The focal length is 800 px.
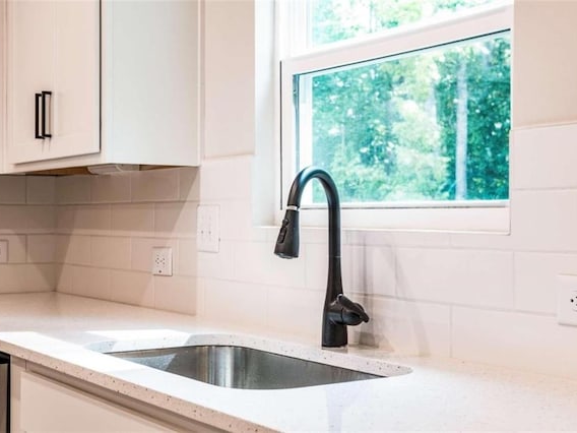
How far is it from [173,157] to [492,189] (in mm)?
973

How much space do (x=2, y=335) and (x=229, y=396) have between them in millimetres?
874

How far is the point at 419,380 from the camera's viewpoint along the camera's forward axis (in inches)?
55.3

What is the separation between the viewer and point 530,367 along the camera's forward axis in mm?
1461

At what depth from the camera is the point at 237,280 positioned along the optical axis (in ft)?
7.18

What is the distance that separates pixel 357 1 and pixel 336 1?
0.09 meters

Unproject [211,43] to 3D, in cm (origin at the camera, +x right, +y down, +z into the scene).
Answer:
(-22, -50, 230)

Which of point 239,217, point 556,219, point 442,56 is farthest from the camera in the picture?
point 239,217

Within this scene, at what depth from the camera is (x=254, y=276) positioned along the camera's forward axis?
6.96 feet

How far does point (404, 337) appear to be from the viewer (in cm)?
169

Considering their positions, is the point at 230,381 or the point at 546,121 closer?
the point at 546,121

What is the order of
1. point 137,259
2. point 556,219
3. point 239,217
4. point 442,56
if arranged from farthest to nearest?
1. point 137,259
2. point 239,217
3. point 442,56
4. point 556,219

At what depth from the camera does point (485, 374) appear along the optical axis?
1454 mm

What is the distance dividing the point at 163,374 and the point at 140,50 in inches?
43.1

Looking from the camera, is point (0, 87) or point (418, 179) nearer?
point (418, 179)

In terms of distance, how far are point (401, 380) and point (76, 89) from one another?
134cm

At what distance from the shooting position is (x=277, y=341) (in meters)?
1.84

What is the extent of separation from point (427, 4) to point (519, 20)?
1.23 feet

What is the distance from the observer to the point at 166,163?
2263 millimetres

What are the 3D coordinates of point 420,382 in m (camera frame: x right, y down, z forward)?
(0.23, 0.29, 1.39)

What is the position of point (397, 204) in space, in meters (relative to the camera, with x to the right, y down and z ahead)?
(0.25, -0.03, 1.87)

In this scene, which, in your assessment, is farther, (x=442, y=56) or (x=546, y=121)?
(x=442, y=56)

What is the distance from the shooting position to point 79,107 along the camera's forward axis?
2.24 meters
